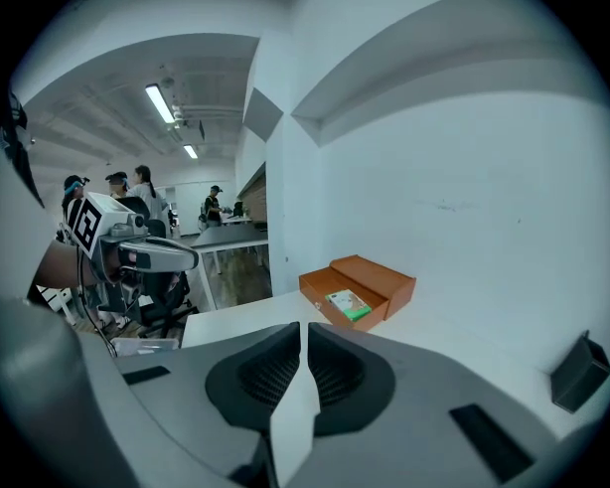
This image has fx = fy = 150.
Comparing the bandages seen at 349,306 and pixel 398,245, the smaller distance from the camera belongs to the bandages seen at 349,306.
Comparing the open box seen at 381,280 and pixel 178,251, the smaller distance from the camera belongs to pixel 178,251.
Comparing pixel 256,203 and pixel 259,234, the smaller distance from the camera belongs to pixel 259,234.
